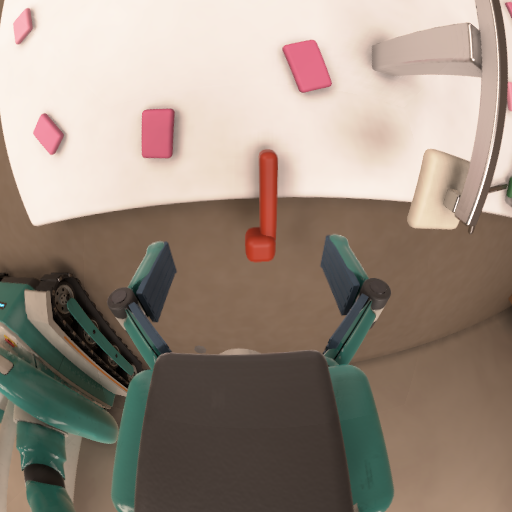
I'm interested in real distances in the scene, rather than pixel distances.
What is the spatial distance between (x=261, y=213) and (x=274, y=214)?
15mm

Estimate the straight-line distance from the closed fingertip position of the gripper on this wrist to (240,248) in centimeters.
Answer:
25.9

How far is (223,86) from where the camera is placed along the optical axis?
0.186 m

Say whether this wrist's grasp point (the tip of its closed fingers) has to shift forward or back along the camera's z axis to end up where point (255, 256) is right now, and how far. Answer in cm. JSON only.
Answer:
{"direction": "forward", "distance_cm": 13.7}

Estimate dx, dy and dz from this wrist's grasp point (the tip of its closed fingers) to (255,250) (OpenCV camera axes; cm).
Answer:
(0.5, -0.5, 13.1)

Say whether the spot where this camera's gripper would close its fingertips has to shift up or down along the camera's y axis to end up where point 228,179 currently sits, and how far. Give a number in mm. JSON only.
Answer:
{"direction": "up", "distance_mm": 91}

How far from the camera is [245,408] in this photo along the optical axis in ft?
0.089

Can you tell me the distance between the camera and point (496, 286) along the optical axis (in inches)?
22.43

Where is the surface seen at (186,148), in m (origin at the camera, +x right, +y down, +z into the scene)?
(-0.082, -0.126, 0.228)

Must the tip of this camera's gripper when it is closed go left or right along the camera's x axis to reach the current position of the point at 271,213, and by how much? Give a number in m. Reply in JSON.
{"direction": "right", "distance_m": 0.023}

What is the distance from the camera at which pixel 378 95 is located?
187mm

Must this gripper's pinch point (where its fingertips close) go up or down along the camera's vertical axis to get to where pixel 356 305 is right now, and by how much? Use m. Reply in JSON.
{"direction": "down", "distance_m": 0.023}

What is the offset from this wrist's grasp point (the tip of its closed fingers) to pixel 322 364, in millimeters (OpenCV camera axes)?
(17, 20, -103)

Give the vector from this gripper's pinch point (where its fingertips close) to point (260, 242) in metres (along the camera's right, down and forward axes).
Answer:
(0.011, -0.014, 0.127)

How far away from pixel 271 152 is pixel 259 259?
0.428ft

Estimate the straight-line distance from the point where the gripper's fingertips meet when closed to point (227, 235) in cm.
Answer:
24.6

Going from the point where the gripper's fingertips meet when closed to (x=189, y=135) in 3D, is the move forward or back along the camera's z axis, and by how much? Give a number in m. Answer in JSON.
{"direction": "forward", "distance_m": 0.083}

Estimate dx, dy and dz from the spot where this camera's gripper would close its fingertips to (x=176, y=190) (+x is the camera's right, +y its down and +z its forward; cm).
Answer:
(-9.6, -8.2, 12.4)

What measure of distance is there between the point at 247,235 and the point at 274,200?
5.9 cm

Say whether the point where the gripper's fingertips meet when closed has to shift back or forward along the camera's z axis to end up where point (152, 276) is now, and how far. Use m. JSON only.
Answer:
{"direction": "back", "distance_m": 0.031}
